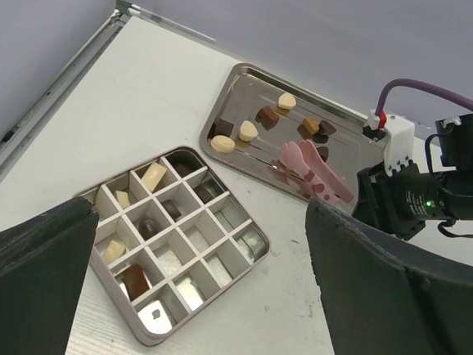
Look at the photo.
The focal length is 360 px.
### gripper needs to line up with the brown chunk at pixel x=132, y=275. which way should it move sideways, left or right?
left

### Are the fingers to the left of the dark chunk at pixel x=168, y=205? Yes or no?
no

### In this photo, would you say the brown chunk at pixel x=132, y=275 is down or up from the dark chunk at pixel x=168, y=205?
down

